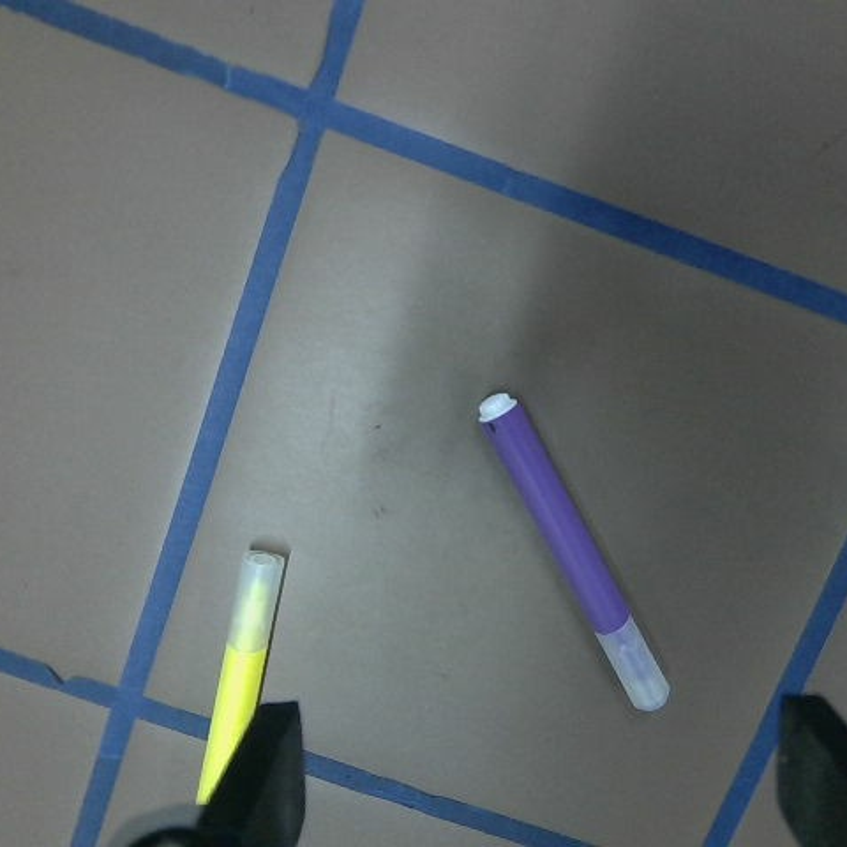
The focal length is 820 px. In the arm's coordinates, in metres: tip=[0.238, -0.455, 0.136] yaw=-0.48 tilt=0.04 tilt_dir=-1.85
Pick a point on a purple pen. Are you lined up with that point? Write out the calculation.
Purple pen: at (505, 419)
Going straight down, the gripper lands at: (505, 518)
Error right in the image ~ 0.000 m
Error up in the image ~ 0.041 m
Image right, in the arm's axes = (cos(yaw), sin(yaw)) = (cos(-0.48), sin(-0.48)) = (0.887, -0.462)
Image up, in the arm's axes = (-sin(yaw), cos(yaw)) = (0.462, 0.887)
Move = error right * image right + error up * image up = 0.000 * (0.887, -0.462) + 0.041 * (0.462, 0.887) = (0.019, 0.036) m
Target = tip + move = (0.238, -0.455) + (0.019, 0.036) = (0.257, -0.419) m
Length of the move = sqrt(0.019**2 + 0.036**2) = 0.041 m
Lined up (within 0.02 m)? 0.041 >= 0.02, so no
